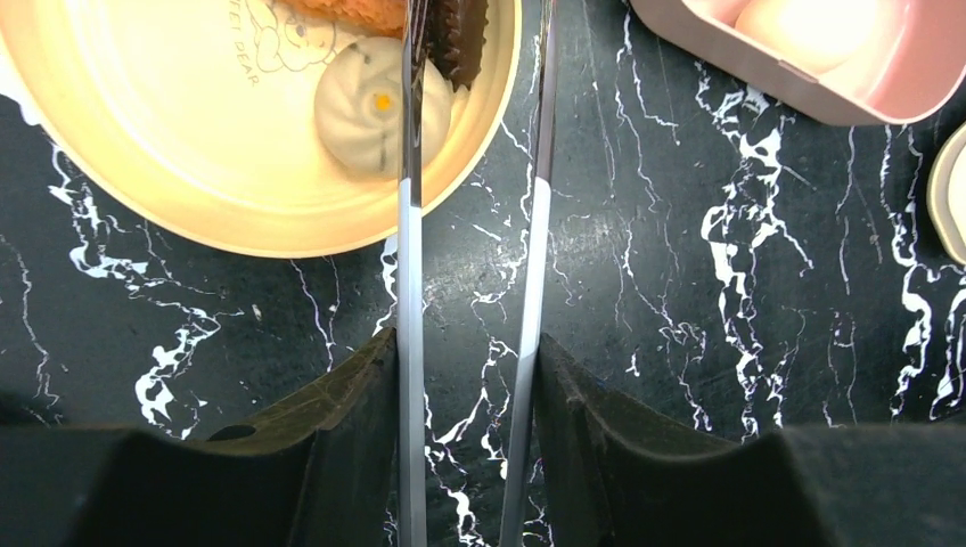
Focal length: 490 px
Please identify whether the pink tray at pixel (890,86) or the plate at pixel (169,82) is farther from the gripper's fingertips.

the pink tray

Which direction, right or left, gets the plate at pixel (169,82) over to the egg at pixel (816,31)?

right

